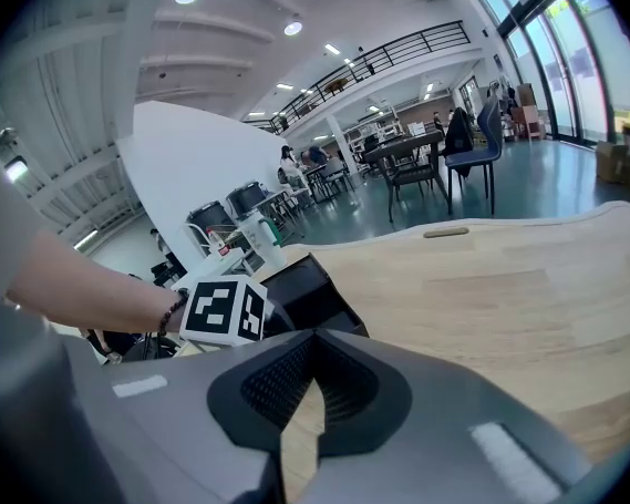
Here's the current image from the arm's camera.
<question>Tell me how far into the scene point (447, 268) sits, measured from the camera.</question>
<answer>around 0.28 meters</answer>
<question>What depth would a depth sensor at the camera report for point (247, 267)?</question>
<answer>around 1.04 meters</answer>
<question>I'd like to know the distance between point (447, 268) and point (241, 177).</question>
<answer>around 3.72 meters</answer>
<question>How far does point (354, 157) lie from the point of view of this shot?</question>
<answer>around 5.25 meters</answer>
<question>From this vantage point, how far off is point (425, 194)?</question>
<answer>around 1.65 meters</answer>
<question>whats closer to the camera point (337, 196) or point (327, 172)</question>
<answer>point (327, 172)</answer>
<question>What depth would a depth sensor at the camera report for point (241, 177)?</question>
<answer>around 3.15 meters</answer>
